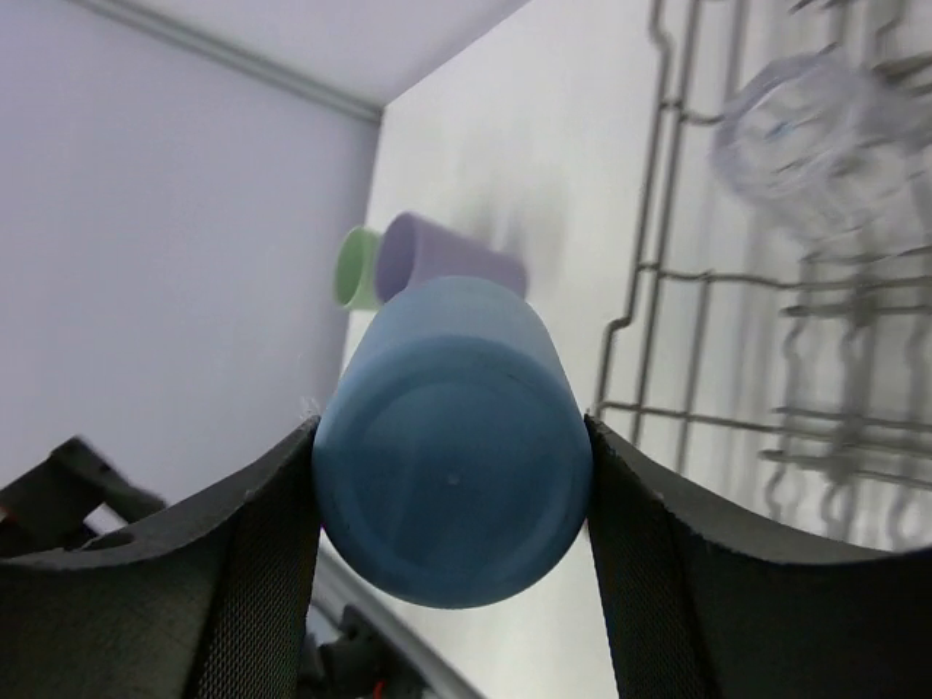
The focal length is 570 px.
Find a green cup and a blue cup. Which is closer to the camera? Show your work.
Green cup: pixel (364, 243), depth ~ 61.4 cm
Blue cup: pixel (455, 452), depth ~ 11.4 cm
Comparison: 11.4 < 61.4
Closer to the camera: blue cup
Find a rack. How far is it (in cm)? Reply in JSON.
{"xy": [849, 455], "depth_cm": 29.0}
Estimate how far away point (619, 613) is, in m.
0.109
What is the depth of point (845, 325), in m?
0.304
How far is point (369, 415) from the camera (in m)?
0.115
